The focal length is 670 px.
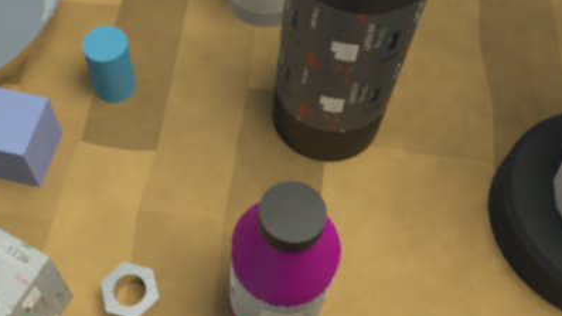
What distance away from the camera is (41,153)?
17.18 inches

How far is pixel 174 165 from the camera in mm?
462

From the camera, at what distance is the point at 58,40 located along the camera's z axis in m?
0.508

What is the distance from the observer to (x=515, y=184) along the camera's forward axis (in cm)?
43.3

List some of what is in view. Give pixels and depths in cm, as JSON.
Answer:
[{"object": "block", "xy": [12, 136], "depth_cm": 41.2}, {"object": "nut", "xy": [126, 278], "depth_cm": 40.9}]
